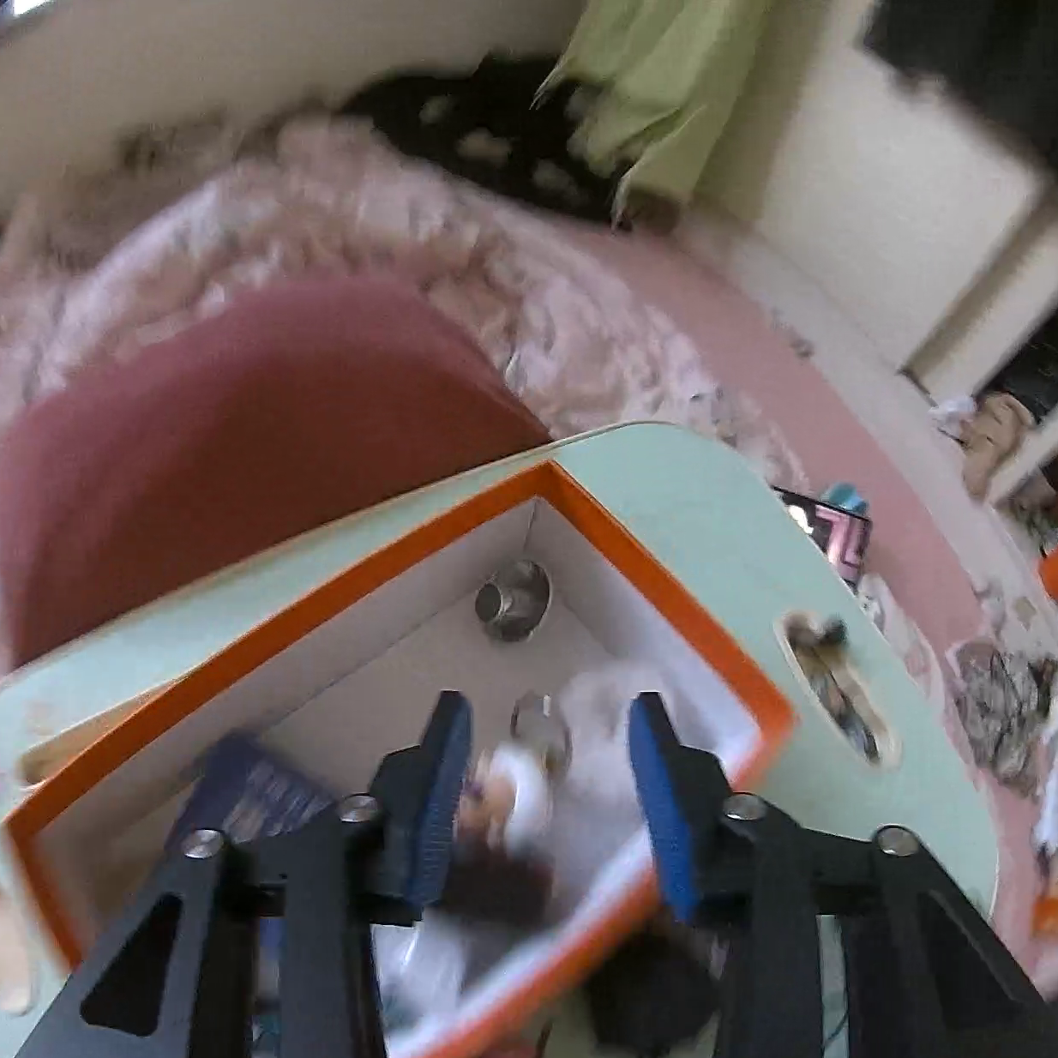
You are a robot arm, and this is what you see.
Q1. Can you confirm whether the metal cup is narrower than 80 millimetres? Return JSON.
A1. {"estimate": true}

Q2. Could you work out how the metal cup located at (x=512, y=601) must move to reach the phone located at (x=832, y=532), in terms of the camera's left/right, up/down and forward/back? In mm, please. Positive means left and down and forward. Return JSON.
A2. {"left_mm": -303, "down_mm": -54, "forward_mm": 257}

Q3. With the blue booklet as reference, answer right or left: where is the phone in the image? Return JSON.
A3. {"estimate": "right"}

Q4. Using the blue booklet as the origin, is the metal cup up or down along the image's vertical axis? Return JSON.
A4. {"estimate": "up"}

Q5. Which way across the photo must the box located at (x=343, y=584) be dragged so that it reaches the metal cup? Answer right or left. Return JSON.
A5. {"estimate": "right"}

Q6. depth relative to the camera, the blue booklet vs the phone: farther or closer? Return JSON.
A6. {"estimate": "closer"}

